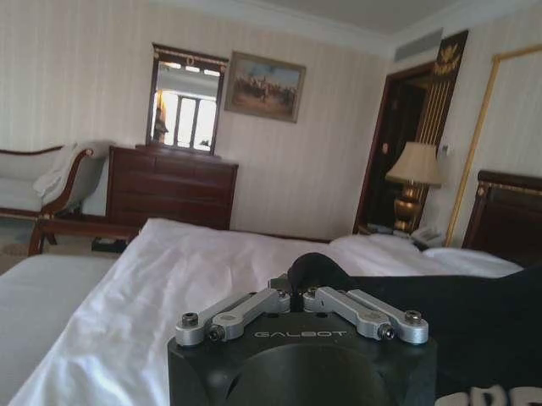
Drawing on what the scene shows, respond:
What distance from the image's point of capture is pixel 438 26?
2.959 m

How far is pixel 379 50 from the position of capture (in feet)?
12.129

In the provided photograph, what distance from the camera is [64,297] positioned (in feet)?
4.049

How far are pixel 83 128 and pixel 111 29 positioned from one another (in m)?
0.992

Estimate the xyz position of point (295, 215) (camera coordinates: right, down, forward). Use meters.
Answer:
(0.274, 0.091, 3.921)

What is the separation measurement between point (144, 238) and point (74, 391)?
3.007 feet

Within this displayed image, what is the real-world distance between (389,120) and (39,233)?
11.174ft

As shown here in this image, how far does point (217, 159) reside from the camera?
330.8 cm

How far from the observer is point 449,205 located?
2.570 m

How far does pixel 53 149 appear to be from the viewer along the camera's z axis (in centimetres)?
324.1

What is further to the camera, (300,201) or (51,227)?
(300,201)

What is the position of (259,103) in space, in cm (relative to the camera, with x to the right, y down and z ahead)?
(-12.9, -111.2, 356.3)

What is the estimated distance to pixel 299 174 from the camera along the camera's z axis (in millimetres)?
3830

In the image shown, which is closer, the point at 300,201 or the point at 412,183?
the point at 412,183

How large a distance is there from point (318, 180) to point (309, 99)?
2.998 feet

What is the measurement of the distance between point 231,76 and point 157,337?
123.22 inches

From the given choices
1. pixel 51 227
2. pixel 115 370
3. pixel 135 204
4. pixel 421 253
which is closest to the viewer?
pixel 115 370

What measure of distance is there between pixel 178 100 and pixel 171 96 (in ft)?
0.235

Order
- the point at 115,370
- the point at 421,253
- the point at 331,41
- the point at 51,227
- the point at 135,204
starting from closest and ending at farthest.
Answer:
the point at 115,370 → the point at 51,227 → the point at 421,253 → the point at 135,204 → the point at 331,41

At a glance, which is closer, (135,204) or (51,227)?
(51,227)

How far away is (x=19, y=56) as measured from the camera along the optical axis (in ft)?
10.024

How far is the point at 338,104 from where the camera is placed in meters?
3.741

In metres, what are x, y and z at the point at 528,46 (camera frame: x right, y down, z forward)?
(1.621, -1.019, 2.087)
